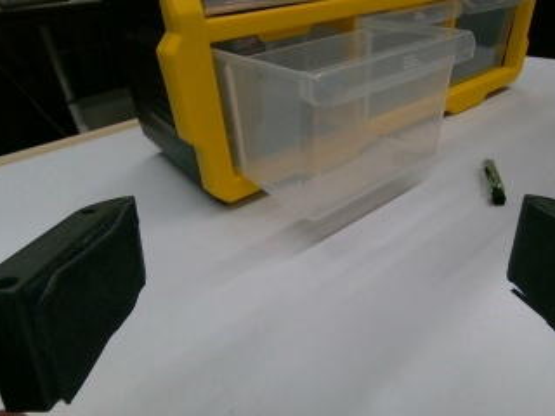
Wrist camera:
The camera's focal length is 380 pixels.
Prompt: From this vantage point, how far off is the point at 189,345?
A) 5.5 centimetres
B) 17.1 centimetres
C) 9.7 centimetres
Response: B

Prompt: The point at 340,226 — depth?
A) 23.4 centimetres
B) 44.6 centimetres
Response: A

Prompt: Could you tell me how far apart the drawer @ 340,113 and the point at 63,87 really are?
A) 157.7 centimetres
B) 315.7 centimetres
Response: A

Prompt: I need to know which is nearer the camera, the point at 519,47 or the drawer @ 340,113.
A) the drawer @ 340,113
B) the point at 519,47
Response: A

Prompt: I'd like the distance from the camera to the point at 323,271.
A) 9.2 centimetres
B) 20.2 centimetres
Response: B

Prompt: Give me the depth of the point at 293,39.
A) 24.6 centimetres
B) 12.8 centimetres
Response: A

